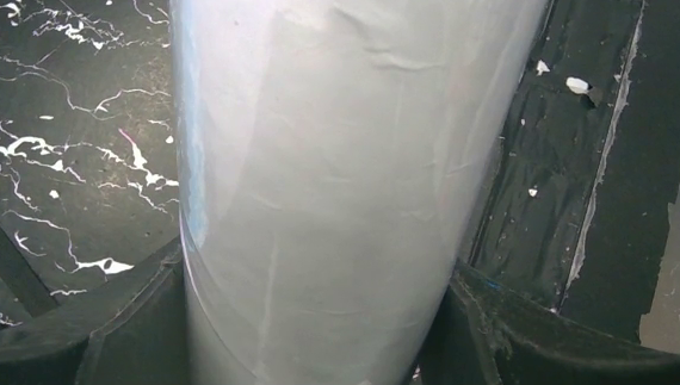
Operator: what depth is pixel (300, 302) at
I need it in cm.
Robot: Maybe 8.6 cm.
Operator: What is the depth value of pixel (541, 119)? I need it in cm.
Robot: The depth is 38.7 cm.
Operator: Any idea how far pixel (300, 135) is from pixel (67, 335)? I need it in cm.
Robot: They're about 4.4 cm apart.
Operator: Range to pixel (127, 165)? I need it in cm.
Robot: The camera is 36.5 cm from pixel (127, 165).
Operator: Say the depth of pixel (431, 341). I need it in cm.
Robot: 10.9 cm or so.
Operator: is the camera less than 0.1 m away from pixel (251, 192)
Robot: Yep
